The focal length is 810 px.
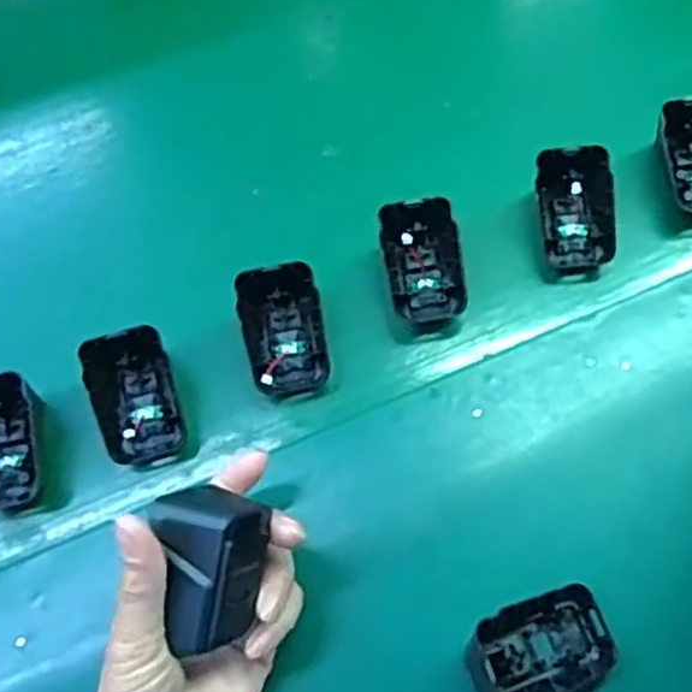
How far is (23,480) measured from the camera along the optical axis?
45.5 centimetres

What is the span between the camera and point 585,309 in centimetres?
46.3

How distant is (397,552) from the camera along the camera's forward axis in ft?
1.408

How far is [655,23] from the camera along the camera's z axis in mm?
598

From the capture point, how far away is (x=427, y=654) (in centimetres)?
41.0

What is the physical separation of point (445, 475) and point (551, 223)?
0.163 m

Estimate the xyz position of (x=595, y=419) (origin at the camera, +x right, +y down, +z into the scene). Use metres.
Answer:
(0.141, 0.042, 0.440)

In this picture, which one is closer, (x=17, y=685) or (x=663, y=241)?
(x=17, y=685)

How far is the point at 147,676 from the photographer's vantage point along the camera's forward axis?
0.339 m

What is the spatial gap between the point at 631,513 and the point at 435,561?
4.29 inches

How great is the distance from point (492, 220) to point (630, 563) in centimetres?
22.1

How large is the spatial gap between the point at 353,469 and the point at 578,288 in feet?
0.563

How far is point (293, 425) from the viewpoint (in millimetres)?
459

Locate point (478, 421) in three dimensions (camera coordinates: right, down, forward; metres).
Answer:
(0.076, 0.043, 0.444)

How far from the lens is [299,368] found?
460 mm

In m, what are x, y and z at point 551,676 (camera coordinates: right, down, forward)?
(0.101, 0.160, 0.382)

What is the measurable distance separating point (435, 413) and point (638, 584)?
140 millimetres

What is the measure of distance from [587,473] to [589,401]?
0.134ft

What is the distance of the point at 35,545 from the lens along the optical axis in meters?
0.437
